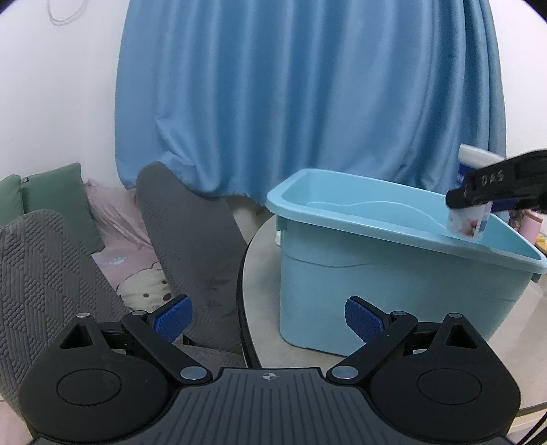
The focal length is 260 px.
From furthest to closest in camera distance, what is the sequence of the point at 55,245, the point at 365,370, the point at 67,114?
the point at 67,114, the point at 55,245, the point at 365,370

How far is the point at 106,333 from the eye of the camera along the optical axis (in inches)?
3.15

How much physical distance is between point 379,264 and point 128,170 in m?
0.976

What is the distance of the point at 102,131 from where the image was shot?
1076 mm

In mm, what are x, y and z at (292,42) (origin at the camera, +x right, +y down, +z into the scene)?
(73, -641, 648)

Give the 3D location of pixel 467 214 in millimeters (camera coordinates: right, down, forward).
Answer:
(156, -20, 156)

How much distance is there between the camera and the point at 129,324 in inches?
3.27

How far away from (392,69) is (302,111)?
0.348 meters

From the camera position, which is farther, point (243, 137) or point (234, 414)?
point (243, 137)

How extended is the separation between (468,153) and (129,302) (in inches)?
37.73

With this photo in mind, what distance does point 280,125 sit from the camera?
0.772 meters

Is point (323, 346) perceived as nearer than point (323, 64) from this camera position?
Yes

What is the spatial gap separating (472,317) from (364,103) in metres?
0.707

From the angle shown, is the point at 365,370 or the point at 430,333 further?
the point at 430,333

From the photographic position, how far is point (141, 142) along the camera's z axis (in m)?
0.818

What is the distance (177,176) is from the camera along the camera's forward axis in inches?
28.55

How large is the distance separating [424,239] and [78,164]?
1.458 meters

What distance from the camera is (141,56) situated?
27.31 inches

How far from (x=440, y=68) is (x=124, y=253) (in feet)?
4.815

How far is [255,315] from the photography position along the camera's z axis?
1.088 feet

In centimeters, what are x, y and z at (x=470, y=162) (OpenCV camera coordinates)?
(17.6, -6.8, 16.5)

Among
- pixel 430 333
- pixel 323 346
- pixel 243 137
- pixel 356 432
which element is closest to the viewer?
pixel 356 432

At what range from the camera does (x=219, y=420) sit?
4.4 cm
